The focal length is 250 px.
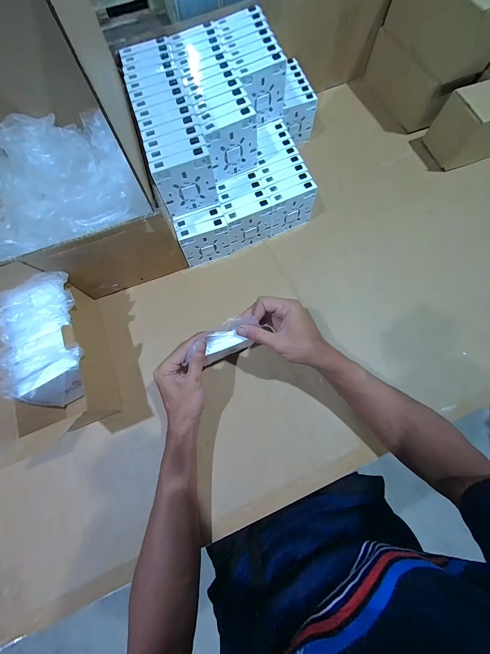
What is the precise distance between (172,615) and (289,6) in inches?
38.61

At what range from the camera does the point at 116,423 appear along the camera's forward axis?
41.1 cm

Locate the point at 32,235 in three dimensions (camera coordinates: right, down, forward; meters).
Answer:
(-0.316, -0.136, 0.371)

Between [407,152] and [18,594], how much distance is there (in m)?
1.022

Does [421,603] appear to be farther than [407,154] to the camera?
No

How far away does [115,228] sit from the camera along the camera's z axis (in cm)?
34.8

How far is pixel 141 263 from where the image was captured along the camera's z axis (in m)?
0.442

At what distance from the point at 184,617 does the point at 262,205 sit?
0.569 m

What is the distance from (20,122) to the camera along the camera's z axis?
1.362 feet

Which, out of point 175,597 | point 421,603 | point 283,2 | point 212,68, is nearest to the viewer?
point 421,603

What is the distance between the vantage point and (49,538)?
0.361 metres

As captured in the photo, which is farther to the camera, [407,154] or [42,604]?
[407,154]

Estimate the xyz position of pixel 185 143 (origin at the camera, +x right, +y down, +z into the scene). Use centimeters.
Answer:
(-8.4, -26.0, 35.4)

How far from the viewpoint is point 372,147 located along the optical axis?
55.7cm

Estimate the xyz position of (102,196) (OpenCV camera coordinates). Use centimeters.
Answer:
(-24.0, -22.0, 42.1)

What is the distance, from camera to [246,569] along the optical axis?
1.187 feet

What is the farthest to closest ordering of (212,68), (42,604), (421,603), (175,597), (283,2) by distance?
(283,2), (212,68), (42,604), (175,597), (421,603)

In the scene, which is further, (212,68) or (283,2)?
(283,2)

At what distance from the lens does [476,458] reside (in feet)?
1.045

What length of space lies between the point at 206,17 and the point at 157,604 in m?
0.852

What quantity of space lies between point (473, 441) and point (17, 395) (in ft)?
5.003

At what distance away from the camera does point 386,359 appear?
43.4 centimetres

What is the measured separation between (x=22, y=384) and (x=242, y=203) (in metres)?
0.424
